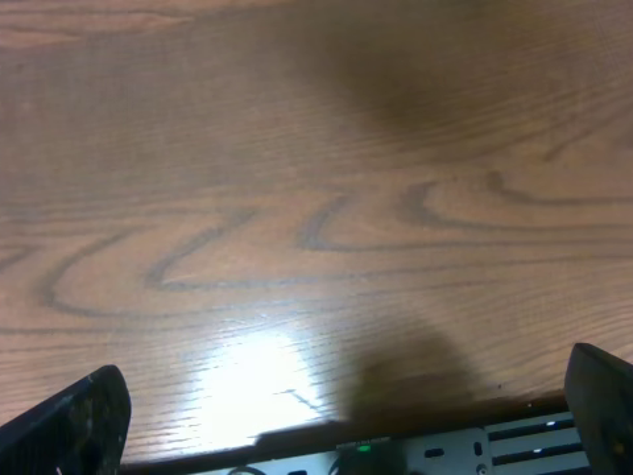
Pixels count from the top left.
What is the depth value of the point at (x=383, y=284)?
[a] 370 mm [b] 182 mm [c] 751 mm [d] 1523 mm
a
What's the depth to the point at (x=388, y=207)?
[a] 372 mm [b] 171 mm [c] 78 mm
a
Give me the range from the camera to the point at (x=533, y=385).
[a] 360 mm [b] 190 mm
a
Estimate the distance between the camera and the point at (x=450, y=198).
[a] 176 mm [b] 370 mm [c] 84 mm [d] 40 mm
b
Need depth of the point at (x=148, y=267) from the camera.
[a] 180 mm [b] 381 mm [c] 85 mm
b
Distance of the point at (x=384, y=156) from the lens?
[a] 374 mm [b] 217 mm
a
